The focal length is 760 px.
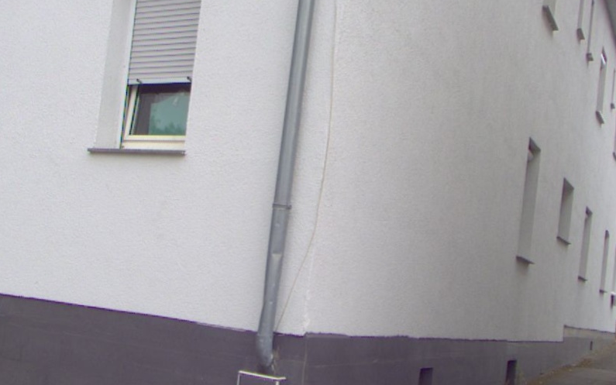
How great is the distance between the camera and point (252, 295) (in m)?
4.74

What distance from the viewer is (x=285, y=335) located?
4585 mm

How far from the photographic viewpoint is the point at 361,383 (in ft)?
17.2

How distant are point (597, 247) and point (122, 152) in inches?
503

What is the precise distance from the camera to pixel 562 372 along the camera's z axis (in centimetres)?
1213

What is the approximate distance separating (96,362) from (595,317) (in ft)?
44.5

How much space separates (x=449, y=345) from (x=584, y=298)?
8710mm

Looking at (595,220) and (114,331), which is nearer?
(114,331)

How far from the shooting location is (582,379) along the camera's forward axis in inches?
453

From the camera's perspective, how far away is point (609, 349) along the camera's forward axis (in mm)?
18146

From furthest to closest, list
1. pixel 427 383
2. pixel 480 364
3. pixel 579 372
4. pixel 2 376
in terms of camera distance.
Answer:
1. pixel 579 372
2. pixel 480 364
3. pixel 427 383
4. pixel 2 376

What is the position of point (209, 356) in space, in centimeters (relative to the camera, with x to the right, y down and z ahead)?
(-63, 101, 478)

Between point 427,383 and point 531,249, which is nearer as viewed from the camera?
point 427,383

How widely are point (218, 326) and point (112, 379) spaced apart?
35.6 inches

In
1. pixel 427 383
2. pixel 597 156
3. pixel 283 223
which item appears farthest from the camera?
pixel 597 156

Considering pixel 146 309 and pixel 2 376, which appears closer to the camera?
pixel 146 309

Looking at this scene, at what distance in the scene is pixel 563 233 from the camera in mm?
12822

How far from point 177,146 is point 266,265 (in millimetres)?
1239

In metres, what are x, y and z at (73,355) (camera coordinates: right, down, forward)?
(-1.67, 1.12, 5.30)

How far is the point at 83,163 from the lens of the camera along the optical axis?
5527mm

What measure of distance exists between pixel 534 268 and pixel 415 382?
4.74 metres

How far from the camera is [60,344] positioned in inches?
211

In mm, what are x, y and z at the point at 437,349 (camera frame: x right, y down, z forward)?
(1138, 1338, 6682)
